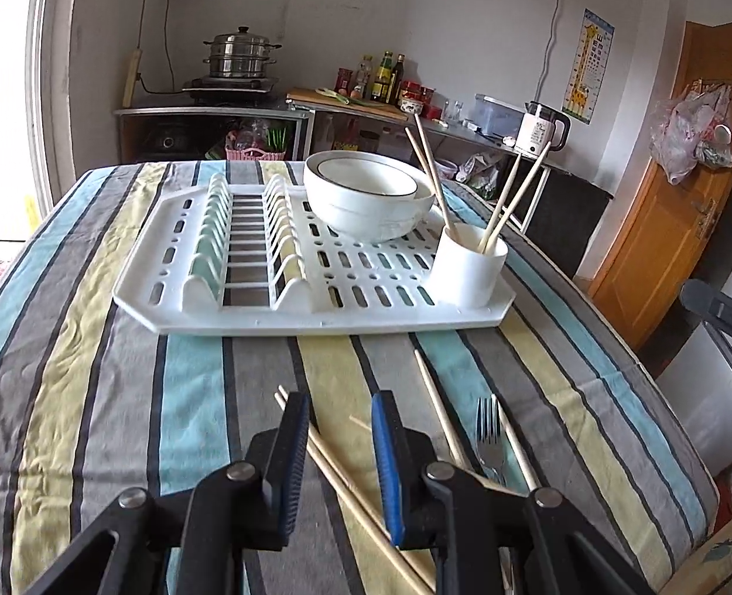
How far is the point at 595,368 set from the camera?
0.341 metres

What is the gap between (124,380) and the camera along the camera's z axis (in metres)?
0.207

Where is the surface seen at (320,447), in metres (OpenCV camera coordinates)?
(-0.027, 0.092, 0.207)

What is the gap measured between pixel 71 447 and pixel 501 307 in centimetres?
38.6

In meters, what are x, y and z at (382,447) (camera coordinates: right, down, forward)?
(0.005, 0.041, 0.094)

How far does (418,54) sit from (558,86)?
804 millimetres

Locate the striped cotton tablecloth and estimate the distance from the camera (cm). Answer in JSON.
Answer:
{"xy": [51, 375], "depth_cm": 18.5}

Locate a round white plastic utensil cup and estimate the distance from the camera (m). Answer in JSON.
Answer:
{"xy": [469, 273], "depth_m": 0.325}

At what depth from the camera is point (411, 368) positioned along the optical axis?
28.3 cm

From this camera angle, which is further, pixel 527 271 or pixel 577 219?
pixel 577 219

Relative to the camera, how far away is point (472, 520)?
6.1 centimetres

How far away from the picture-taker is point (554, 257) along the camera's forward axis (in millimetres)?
1940

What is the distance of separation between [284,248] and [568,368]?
0.316 meters

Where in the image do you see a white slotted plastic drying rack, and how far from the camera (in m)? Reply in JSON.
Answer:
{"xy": [238, 311], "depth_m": 0.276}

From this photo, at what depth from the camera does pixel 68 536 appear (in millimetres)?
112

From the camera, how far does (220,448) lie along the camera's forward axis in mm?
191

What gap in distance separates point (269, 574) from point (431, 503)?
13.3 centimetres

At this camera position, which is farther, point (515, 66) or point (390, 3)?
point (515, 66)

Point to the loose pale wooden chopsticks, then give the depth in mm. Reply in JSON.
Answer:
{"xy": [361, 498], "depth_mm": 187}

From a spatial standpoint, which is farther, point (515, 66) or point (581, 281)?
point (581, 281)

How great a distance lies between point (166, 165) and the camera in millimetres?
513
